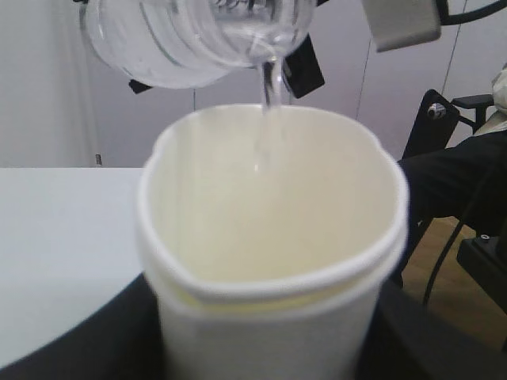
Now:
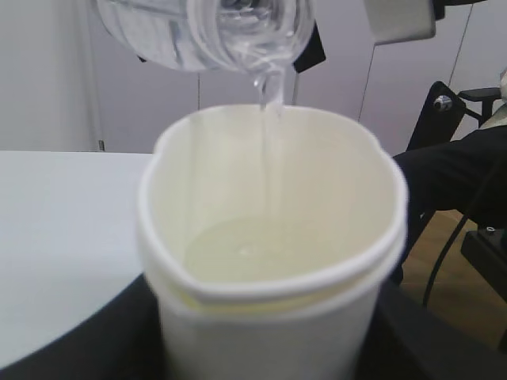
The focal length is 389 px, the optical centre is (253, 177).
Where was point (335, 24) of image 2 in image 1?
[328, 35]
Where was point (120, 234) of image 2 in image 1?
[117, 249]
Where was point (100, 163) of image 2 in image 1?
[96, 178]
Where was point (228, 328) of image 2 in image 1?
moved
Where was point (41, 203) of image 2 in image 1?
[38, 219]
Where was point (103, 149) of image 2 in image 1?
[100, 163]
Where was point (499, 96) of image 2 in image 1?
[492, 102]
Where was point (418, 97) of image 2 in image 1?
[412, 105]
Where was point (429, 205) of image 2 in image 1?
[427, 212]
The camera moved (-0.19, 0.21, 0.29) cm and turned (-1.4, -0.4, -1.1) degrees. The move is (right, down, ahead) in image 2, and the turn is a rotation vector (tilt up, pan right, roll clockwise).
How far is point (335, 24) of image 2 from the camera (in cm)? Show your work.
Match in image 1: (328, 35)
Lens distortion: small
With the camera's turn undone = (328, 35) rotated by (1.4, 0.4, 1.1) degrees = (334, 25)
Disparity in x = 334 − 335 = -1 px, too small to triangulate
Estimated depth ≈ 155.9 cm
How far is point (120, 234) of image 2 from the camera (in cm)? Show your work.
Match in image 1: (117, 249)
Lens distortion: small
With the camera's turn undone = (117, 249) rotated by (1.4, 0.4, 1.1) degrees = (119, 236)
Disparity in y = 236 − 234 = 2 px, too small to triangulate
Estimated depth ≈ 36.2 cm
